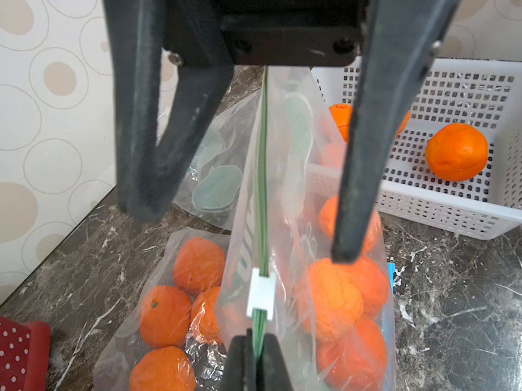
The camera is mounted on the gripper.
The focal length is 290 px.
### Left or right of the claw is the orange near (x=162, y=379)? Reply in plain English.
Horizontally, the orange near (x=162, y=379) is offset from the gripper to the left.

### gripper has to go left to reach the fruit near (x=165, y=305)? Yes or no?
yes

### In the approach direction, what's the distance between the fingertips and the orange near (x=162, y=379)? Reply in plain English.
Measured along the approach axis, the fingertips are short of the orange near (x=162, y=379) by 13.2 centimetres.

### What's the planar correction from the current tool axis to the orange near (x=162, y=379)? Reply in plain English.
The sideways and vertical offset from the gripper's axis to the orange near (x=162, y=379) is 10.0 centimetres to the left and 23.8 centimetres down.

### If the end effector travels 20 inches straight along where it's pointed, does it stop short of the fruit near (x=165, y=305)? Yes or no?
no

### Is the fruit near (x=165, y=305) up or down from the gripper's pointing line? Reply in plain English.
For pointing at the fruit near (x=165, y=305), the required vertical shift in the end effector's frame is down.

